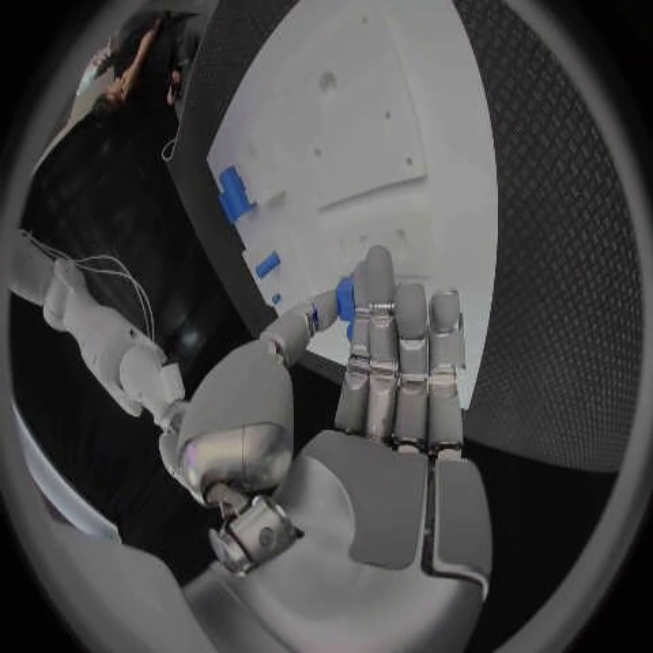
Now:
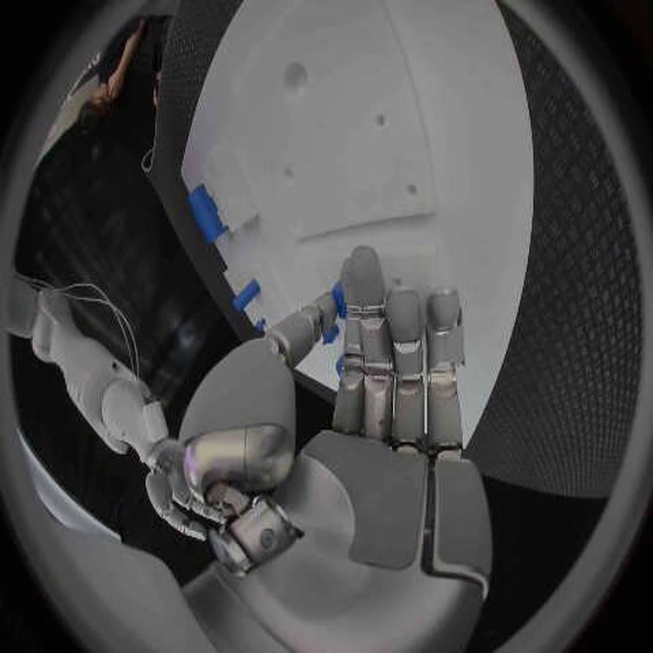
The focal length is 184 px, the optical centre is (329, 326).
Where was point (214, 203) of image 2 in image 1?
[242, 183]
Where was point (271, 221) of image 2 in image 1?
[296, 195]
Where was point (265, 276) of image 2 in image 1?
[286, 248]
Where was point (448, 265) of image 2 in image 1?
[439, 219]
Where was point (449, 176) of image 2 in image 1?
[435, 152]
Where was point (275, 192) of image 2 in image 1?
[303, 170]
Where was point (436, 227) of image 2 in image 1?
[428, 190]
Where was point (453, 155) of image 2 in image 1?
[437, 138]
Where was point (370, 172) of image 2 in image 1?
[380, 151]
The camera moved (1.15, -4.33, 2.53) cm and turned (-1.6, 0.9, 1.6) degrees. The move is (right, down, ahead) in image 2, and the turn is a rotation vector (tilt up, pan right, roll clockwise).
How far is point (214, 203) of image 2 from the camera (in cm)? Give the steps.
Match in image 1: (242, 183)
Lens distortion: too large to triangulate
Depth by eye ≈ 17.8 cm
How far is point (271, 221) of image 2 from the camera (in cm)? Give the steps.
Match in image 1: (296, 195)
Lens distortion: too large to triangulate
Depth by eye ≈ 15.8 cm
